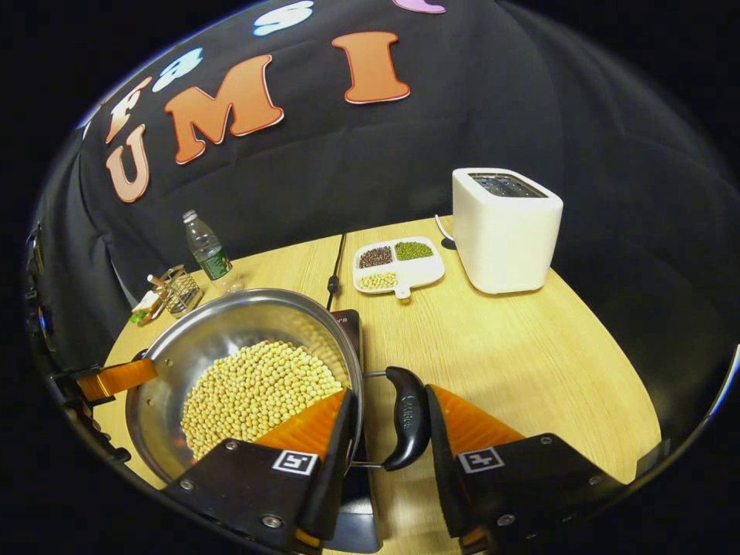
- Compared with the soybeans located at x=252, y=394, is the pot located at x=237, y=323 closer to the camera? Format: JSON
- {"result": false}
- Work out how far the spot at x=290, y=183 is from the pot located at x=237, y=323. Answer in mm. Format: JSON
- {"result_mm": 469}
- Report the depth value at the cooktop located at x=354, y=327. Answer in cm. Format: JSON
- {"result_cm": 29.1}
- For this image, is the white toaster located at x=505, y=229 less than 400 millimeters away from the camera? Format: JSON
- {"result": true}
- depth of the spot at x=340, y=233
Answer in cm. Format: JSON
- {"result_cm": 68.3}
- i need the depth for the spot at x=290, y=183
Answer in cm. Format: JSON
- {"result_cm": 57.9}
